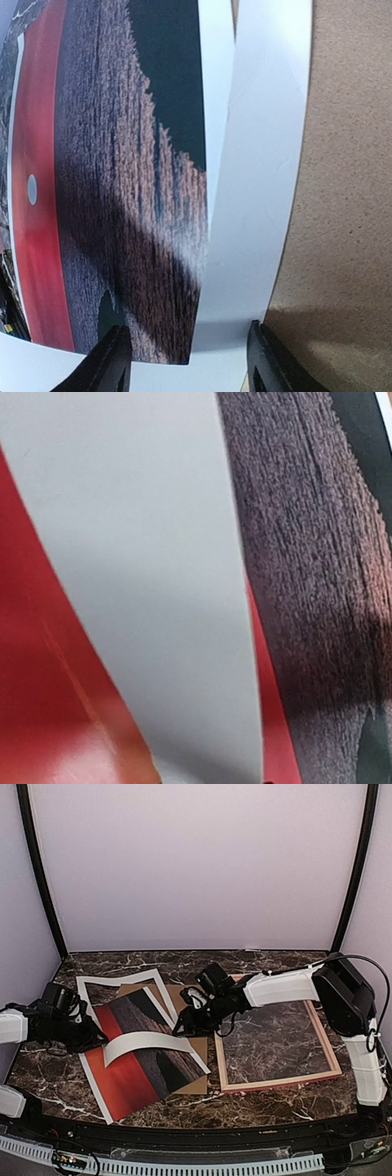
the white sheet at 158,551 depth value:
4.8 inches.
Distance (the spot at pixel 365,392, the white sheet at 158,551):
6.3 inches.
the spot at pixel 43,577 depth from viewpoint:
4.2 inches.
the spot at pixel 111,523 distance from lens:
4.5 inches.
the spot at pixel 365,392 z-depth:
7.2 inches.
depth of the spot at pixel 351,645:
7.3 inches.
